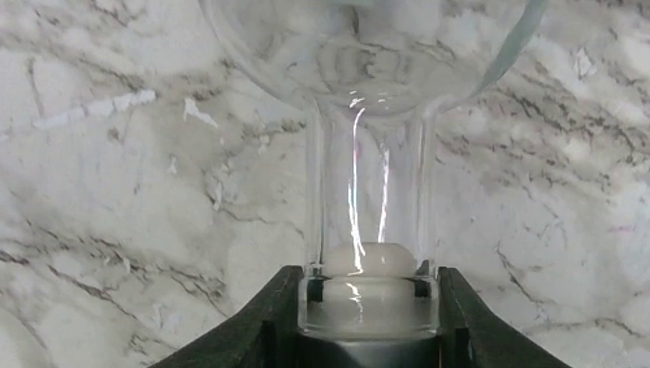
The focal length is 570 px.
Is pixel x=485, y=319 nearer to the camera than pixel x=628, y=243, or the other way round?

pixel x=485, y=319

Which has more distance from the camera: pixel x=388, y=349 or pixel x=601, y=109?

pixel x=601, y=109

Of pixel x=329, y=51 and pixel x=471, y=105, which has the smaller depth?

pixel x=329, y=51

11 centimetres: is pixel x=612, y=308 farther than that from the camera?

yes

